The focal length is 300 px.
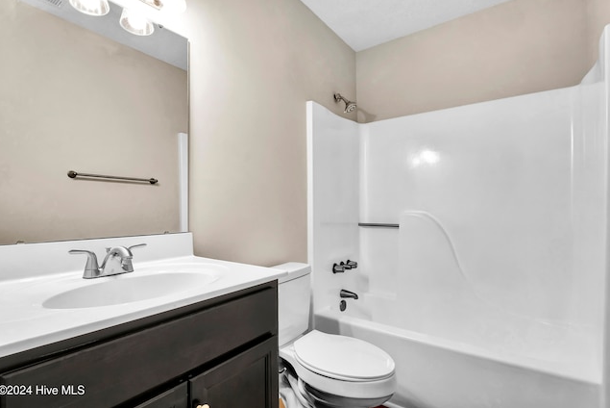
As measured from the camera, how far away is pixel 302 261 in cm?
193

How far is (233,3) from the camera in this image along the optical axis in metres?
1.53

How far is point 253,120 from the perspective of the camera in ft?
5.31

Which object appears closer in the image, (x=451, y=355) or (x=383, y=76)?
(x=451, y=355)

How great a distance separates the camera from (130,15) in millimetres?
1146

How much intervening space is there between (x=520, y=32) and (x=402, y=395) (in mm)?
2413

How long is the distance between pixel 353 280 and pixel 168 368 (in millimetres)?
1826

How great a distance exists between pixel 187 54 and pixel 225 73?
8.0 inches

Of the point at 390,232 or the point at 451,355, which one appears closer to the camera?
the point at 451,355

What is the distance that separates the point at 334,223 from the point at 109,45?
161 cm

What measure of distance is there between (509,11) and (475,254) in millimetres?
1687

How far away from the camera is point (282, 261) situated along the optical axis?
1.78 metres

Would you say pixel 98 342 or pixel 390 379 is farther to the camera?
pixel 390 379

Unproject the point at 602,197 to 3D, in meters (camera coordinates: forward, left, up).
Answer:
(1.56, -1.54, 0.03)

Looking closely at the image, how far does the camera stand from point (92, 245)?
1023 mm

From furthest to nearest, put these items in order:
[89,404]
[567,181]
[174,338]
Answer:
[567,181]
[174,338]
[89,404]

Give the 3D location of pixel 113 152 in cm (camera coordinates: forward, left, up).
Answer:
(111, 71, 19)

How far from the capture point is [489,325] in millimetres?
1897

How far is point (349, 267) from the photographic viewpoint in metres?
2.20

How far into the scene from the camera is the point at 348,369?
122cm

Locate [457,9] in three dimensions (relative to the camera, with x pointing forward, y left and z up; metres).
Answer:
(2.15, -1.09, 1.39)

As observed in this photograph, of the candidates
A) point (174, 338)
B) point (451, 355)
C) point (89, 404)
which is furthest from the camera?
point (451, 355)

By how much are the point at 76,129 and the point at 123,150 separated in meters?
0.16
